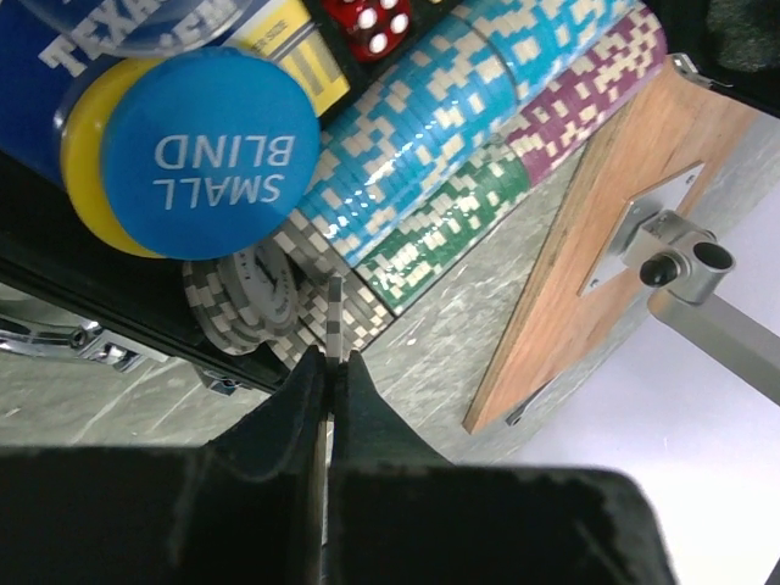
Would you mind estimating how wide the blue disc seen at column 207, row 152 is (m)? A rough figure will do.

Around 0.05 metres across.

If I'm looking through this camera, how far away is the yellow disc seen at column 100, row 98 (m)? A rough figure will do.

0.10 metres, roughly.

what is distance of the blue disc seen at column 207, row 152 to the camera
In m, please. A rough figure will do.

Close to 0.11 metres.

